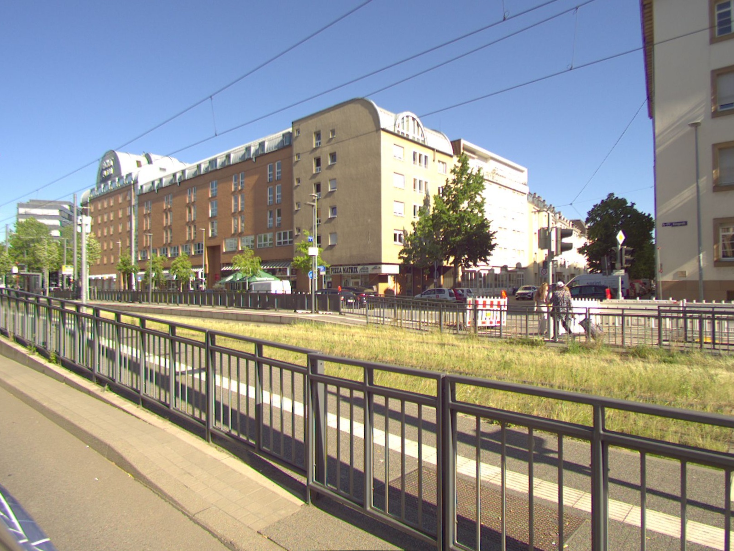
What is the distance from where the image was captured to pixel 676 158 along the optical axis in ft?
67.9

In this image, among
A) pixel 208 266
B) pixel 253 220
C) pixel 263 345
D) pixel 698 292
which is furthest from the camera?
pixel 208 266

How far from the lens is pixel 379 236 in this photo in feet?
141

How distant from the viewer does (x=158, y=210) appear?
2983 inches

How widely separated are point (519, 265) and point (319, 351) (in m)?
62.6

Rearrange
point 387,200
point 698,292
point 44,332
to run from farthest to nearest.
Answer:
point 387,200 → point 698,292 → point 44,332

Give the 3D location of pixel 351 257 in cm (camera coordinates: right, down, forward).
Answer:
(-155, -171, 4534)

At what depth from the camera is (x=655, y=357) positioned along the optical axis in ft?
29.1

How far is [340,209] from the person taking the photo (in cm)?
4649

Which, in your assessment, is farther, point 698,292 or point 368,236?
point 368,236

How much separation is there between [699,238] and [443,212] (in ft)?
78.4

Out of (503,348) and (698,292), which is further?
(698,292)

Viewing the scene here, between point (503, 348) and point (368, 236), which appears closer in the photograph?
point (503, 348)

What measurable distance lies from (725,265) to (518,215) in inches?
2002

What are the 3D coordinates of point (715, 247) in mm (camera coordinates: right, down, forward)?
(14985, -1175, 19697)

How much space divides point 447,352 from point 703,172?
17.4m

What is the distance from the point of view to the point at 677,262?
2065 centimetres

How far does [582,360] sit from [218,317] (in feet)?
51.8

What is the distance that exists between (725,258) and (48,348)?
78.6ft

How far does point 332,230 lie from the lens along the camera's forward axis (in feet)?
155

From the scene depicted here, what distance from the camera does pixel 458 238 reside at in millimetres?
42278

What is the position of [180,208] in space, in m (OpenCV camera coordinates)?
(-28.79, -10.12, 70.71)

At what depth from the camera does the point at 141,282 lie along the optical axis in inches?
2759
